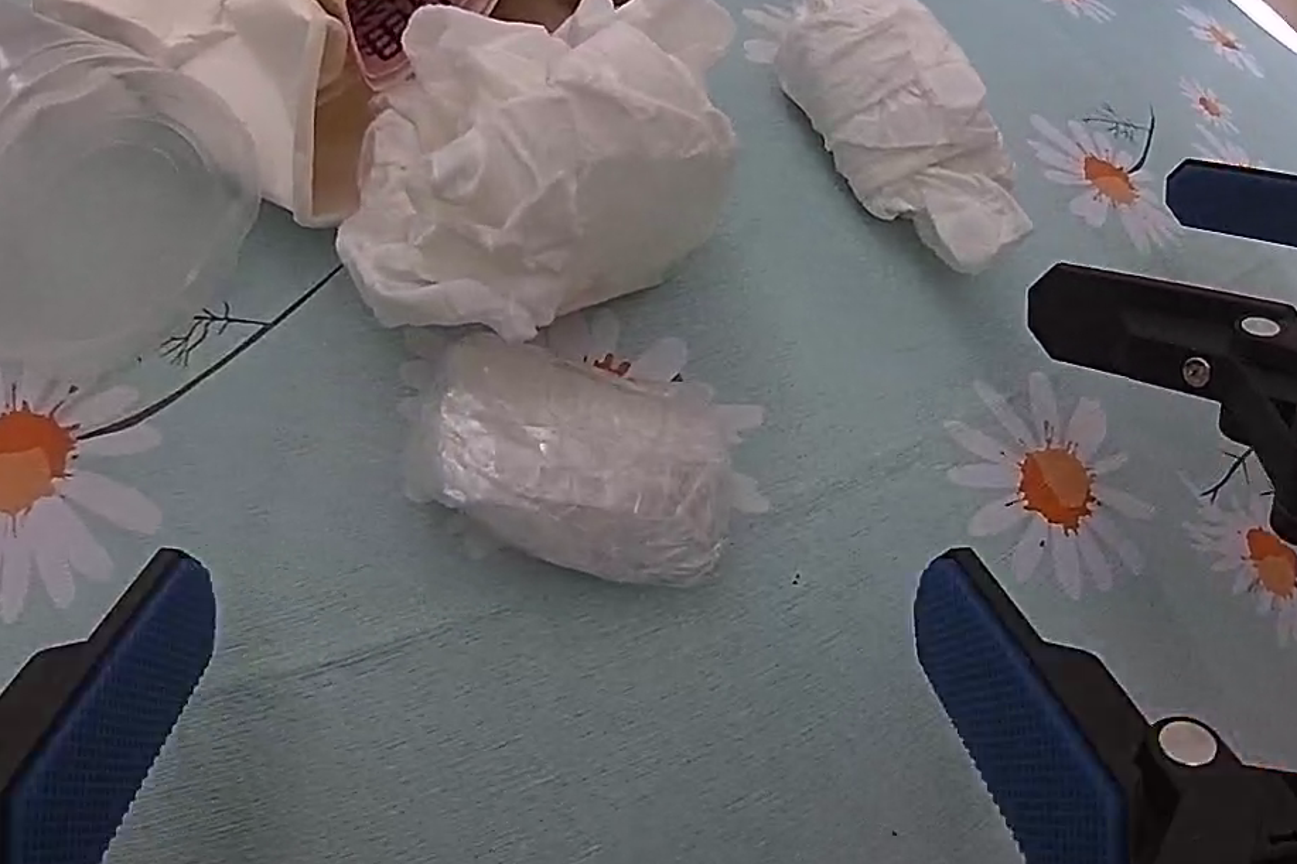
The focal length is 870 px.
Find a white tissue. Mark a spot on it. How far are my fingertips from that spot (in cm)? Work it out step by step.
Where the fingertips would meet: pixel (558, 542), depth ≈ 13.1 cm
White tissue: pixel (543, 174), depth ≈ 12.7 cm
Forward = object depth − fingertip depth = 12.7 − 13.1 = -0.4 cm
Right of the fingertips ≈ -0.2 cm
Down from the fingertips ≈ -5.5 cm
Total distance = √(forward² + right² + down²) = √((-0.4)² + (-0.2)² + (-5.5)²) = 5.5 cm
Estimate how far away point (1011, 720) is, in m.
0.080
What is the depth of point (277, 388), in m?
0.154
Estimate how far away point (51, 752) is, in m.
0.066
